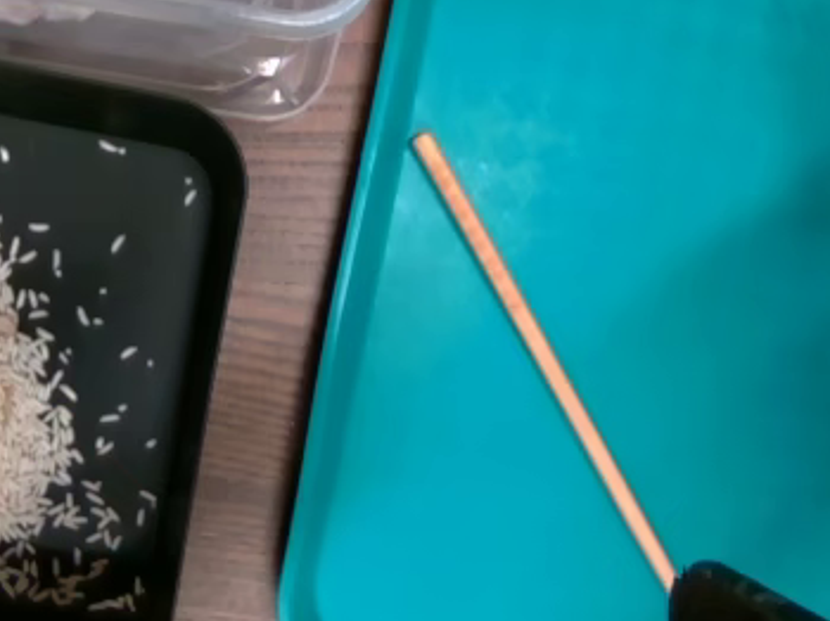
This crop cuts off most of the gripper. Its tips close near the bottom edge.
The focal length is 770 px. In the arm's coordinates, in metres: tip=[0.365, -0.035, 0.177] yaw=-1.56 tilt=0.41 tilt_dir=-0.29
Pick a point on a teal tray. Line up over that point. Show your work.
Teal tray: at (726, 77)
Going straight down, the gripper lands at: (236, 379)
Gap right in the picture ~ 0.184 m
Gap up in the picture ~ 0.114 m
Picture right, in the arm's axes = (cos(yaw), sin(yaw)) = (cos(-1.56), sin(-1.56)) = (0.011, -1.000)
Picture up, in the arm's axes = (-sin(yaw), cos(yaw)) = (1.000, 0.011)
Move = gap right * picture right + gap up * picture up = 0.184 * (0.011, -1.000) + 0.114 * (1.000, 0.011) = (0.116, -0.183) m
Goal = tip + move = (0.365, -0.035) + (0.116, -0.183) = (0.481, -0.218) m
Length of the move = sqrt(0.116**2 + (-0.183)**2) = 0.217 m
Lined up before the move (within 0.02 m)? 0.217 >= 0.02, so no
